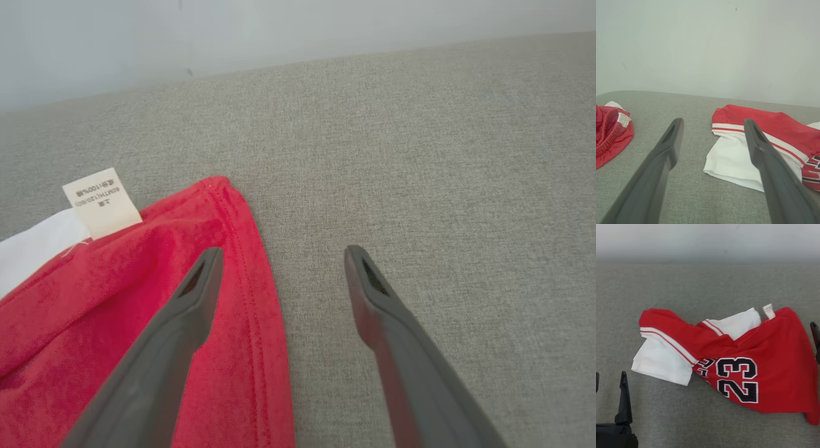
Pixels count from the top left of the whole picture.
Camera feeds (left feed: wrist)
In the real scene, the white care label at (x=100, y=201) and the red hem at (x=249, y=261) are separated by 3.3 in, point to point.
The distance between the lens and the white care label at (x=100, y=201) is 6.3 in.
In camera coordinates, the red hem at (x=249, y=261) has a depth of 6.4 in.
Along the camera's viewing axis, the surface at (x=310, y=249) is 6.8 in out.
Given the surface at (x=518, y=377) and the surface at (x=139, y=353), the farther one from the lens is the surface at (x=518, y=377).
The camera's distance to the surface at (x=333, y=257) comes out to 6.6 in.
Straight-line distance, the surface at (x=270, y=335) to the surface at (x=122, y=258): 3.3 in.
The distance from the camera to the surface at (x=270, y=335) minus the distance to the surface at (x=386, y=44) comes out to -10.9 in.
